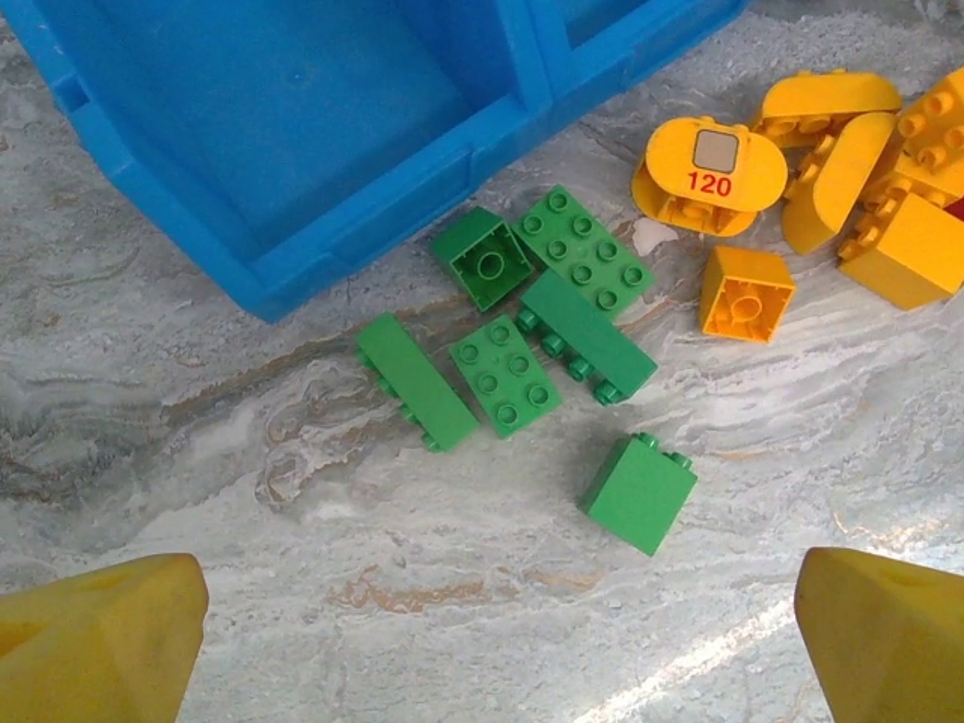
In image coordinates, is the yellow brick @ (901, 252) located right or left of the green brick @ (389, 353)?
Right
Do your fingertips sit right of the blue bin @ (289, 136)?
Yep
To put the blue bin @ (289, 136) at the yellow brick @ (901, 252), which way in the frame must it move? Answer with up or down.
Down
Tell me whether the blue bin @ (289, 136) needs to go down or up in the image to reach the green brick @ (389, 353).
Down
